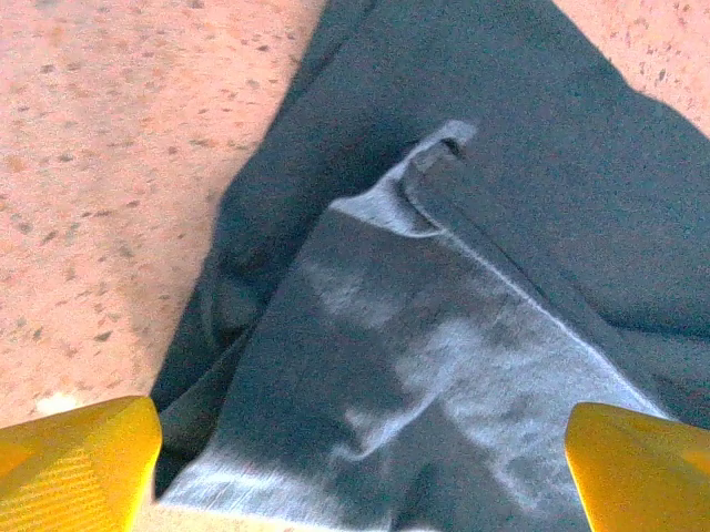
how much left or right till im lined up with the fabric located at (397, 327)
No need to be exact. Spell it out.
right eleven millimetres
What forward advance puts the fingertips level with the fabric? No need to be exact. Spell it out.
forty-four millimetres
